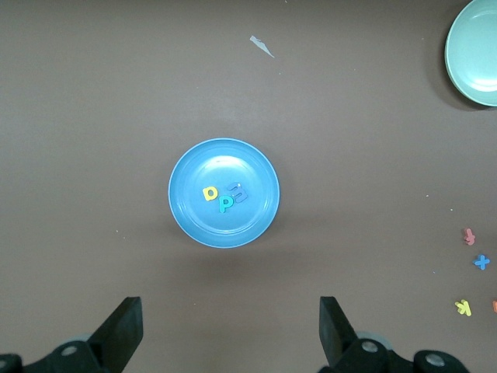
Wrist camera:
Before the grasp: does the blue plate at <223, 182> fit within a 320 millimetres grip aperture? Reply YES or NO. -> YES
